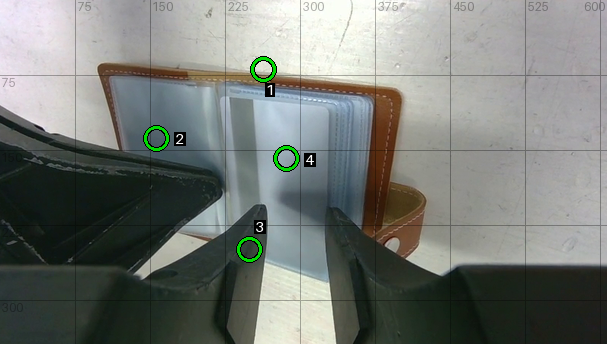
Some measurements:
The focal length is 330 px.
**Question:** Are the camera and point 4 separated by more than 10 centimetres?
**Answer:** yes

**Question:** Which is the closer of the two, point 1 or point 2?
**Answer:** point 1

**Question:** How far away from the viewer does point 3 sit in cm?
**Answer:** 9.5 centimetres

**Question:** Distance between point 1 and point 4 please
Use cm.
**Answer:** 4.2 centimetres

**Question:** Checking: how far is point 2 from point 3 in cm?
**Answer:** 11.3 centimetres

